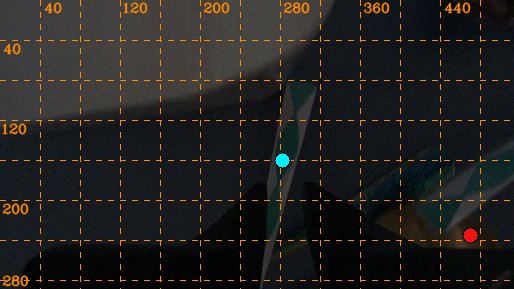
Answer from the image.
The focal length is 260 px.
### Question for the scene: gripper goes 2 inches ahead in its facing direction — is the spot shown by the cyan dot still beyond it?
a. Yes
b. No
b

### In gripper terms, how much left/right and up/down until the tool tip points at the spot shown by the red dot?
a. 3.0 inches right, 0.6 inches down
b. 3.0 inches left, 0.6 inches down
a

